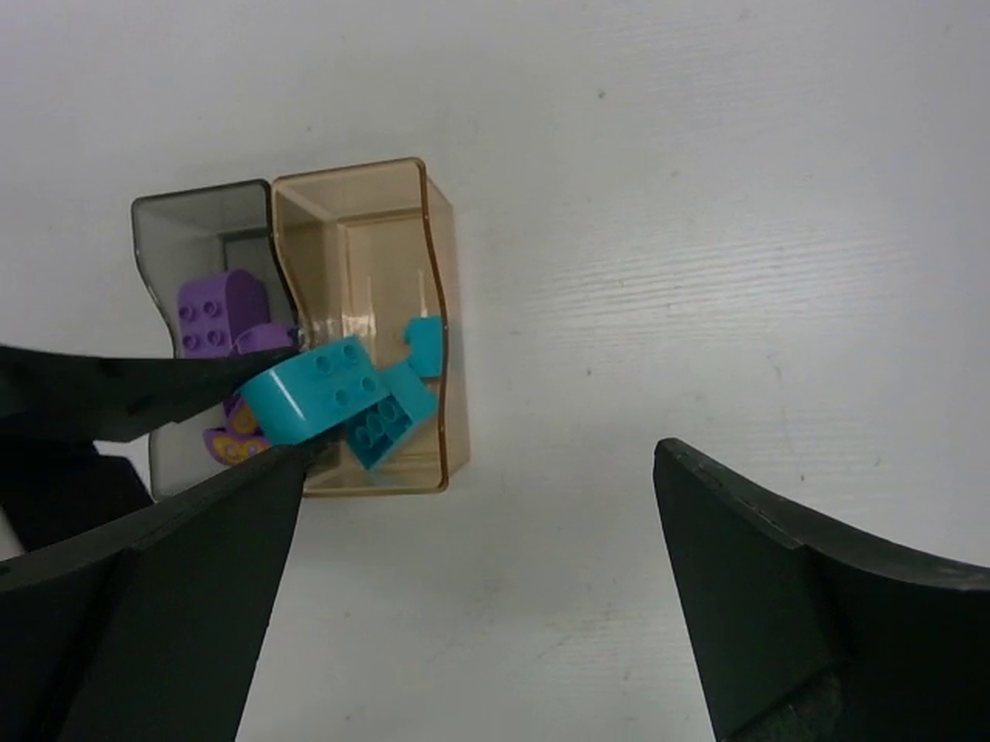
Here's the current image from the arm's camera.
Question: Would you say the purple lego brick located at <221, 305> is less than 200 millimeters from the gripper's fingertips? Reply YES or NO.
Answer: NO

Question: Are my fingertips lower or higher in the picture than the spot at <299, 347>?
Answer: lower

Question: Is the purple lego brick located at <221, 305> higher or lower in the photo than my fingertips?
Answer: higher

